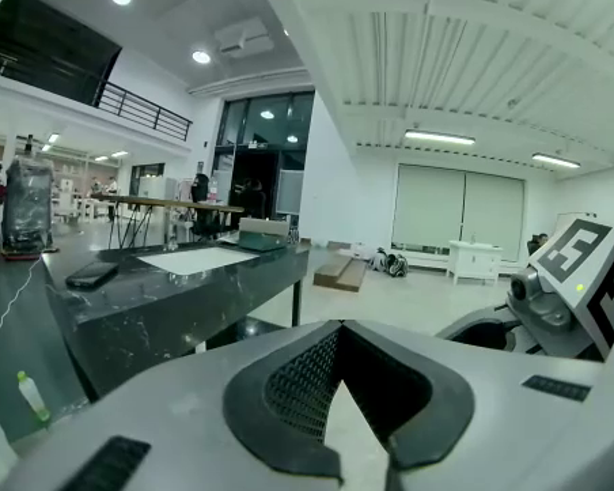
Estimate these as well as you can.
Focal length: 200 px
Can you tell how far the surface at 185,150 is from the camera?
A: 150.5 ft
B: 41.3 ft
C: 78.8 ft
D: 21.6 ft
D
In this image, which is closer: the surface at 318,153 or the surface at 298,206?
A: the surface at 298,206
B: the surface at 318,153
B
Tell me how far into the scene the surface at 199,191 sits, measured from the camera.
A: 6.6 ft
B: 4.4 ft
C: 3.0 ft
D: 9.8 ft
D
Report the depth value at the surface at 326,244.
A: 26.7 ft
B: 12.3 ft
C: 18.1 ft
C
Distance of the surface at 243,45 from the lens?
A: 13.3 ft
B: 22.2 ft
A
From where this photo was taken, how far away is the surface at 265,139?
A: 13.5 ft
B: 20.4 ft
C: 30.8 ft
B
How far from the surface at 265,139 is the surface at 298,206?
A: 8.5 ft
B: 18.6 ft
A
